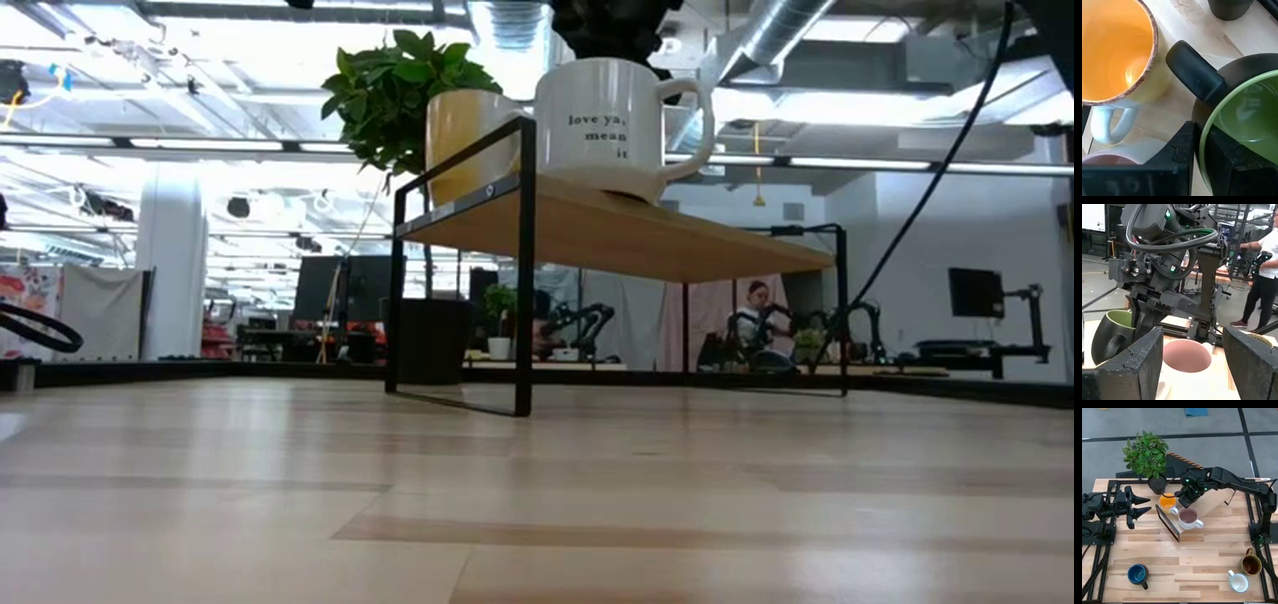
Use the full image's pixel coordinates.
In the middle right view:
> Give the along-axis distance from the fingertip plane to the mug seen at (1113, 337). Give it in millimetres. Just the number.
175
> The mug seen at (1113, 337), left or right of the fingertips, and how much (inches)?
4.9 to the left
